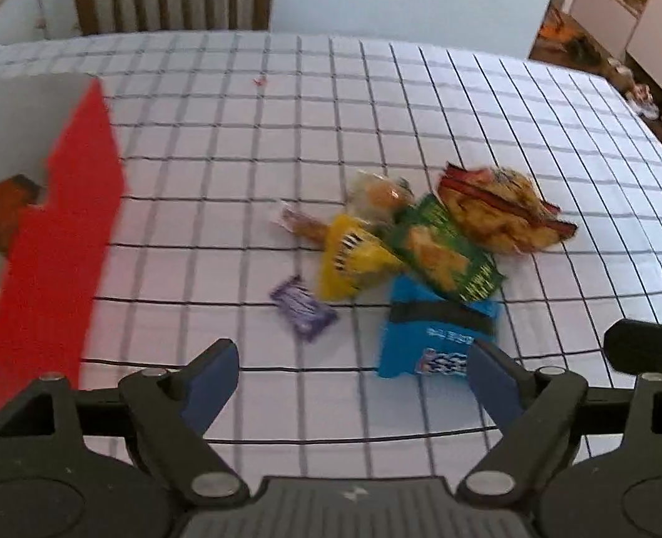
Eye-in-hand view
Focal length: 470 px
Q1. Need depth of the spot at (447, 390) from the camera. Answer in centimeters. Just the number.
A1. 28.7

Q2. Is the spot at (384, 279) nearer to the camera than the spot at (627, 87), or the other way round?
A2. spot at (384, 279)

Q3. Camera-to-spot at (146, 153) range (centimeters)? Just the number.
A3. 38.1

Q4. I'd like the distance from the camera to the spot at (157, 201). Answer in centimeters. Just the number.
A4. 35.3

Q5. Estimate how far from the lens the spot at (192, 139) is. Answer in centimeters. Just the number.
A5. 39.6

